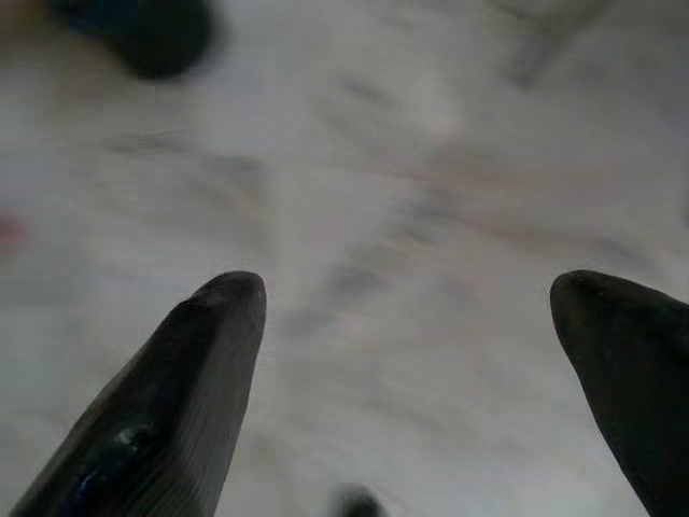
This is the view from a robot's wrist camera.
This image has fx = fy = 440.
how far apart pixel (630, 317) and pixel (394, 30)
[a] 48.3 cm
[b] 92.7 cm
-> b
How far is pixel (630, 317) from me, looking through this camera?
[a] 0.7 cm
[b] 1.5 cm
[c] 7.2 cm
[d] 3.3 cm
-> c
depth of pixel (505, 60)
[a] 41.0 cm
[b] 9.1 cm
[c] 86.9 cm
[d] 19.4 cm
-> c
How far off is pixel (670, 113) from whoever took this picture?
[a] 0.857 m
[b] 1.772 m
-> a
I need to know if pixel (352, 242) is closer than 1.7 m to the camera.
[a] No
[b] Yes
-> b
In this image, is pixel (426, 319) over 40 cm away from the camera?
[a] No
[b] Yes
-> b
